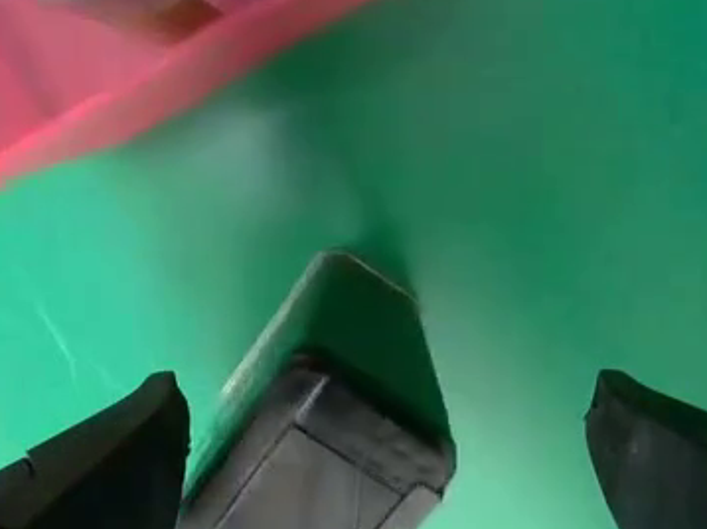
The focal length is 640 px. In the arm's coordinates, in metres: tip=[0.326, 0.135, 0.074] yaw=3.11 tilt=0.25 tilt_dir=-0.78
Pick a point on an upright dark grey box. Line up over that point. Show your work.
Upright dark grey box: pixel (313, 468)
Going straight down, the gripper lands at: (387, 407)
Error right in the picture: about -0.010 m
Error up in the picture: about -0.005 m
Picture right, in the arm's axes = (cos(yaw), sin(yaw)) = (cos(3.11), sin(3.11)) = (-1.000, 0.032)
Picture up, in the arm's axes = (-sin(yaw), cos(yaw)) = (-0.032, -1.000)
Move = error right * picture right + error up * picture up = -0.010 * (-1.000, 0.032) + (-0.005) * (-0.032, -1.000) = (0.010, 0.005) m
Target = tip + move = (0.326, 0.135) + (0.010, 0.005) = (0.336, 0.140) m
Distance to move = sqrt(0.010^2 + 0.005^2) = 0.011 m
Lined up before moving (within 0.02 m)? 0.011 < 0.02, so yes
